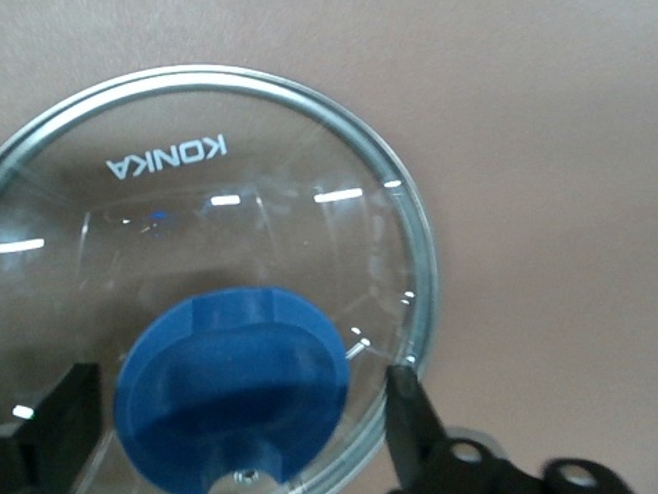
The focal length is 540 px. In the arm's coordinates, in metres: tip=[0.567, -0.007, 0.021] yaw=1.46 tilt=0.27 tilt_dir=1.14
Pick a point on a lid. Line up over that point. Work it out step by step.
Lid: pixel (216, 195)
Where the gripper would land: (244, 380)
Offset right in the picture ≈ -0.003 m
Offset up in the picture ≈ 0.053 m
Picture right, in the arm's axes = (cos(yaw), sin(yaw)) = (cos(1.46), sin(1.46)) = (0.111, 0.994)
Picture up, in the arm's axes = (-sin(yaw), cos(yaw)) = (-0.994, 0.111)
Move = offset right * picture right + offset up * picture up = -0.003 * (0.111, 0.994) + 0.053 * (-0.994, 0.111) = (-0.053, 0.003) m
Goal = tip + move = (0.567, -0.007) + (-0.053, 0.003) = (0.514, -0.004) m
Distance to move = sqrt((-0.053)^2 + 0.003^2) = 0.053 m
Already lined up (within 0.02 m)? 0.053 >= 0.02, so no
